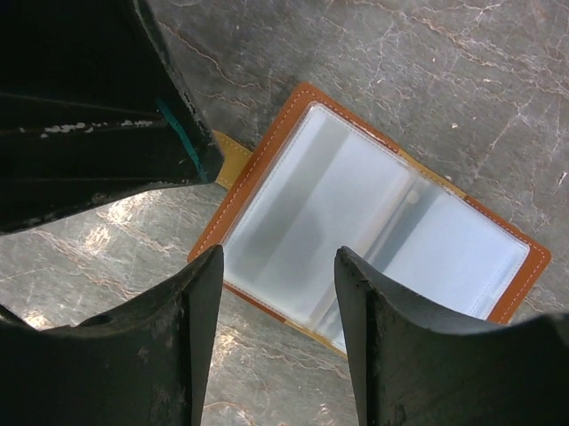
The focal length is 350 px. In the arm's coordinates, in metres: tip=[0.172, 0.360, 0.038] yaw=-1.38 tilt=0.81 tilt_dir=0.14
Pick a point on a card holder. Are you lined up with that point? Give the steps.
Card holder: pixel (324, 185)
Going straight down, the gripper lands at: (276, 248)
Error right in the image ≈ 0.023 m
Error up in the image ≈ 0.029 m
Image right, in the arm's axes = (cos(yaw), sin(yaw)) = (cos(-1.38), sin(-1.38)) = (0.190, -0.982)
Image up, in the arm's axes = (-sin(yaw), cos(yaw)) = (0.982, 0.190)
Move = error right · image right + error up · image up = 0.023 · (0.190, -0.982) + 0.029 · (0.982, 0.190) = (0.033, -0.017) m
New position = tip + move = (0.172, 0.360) + (0.033, -0.017) = (0.205, 0.343) m
Length of the move = √(0.033² + (-0.017)²) = 0.037 m
Lined up (within 0.02 m)? 0.037 ≥ 0.02, so no
